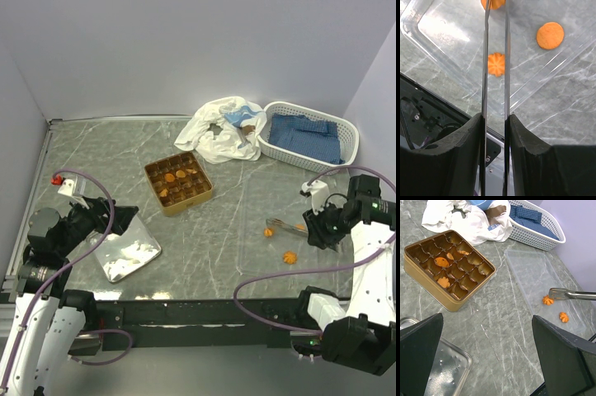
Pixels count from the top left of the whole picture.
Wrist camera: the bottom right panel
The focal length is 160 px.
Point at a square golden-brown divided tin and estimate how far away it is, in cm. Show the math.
Position in the image: (425, 279)
Edge pixels: (419, 241), (475, 292)
Size in the image = √((475 - 419)² + (292 - 241)²) = 76 px
True size ≈ 18.6 cm
Distance from the camera = focal length · true size / size in the image = 160 · 18.6 / 76 = 39.2 cm
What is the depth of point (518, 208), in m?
0.76
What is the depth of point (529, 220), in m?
0.79
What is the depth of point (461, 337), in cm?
39.0
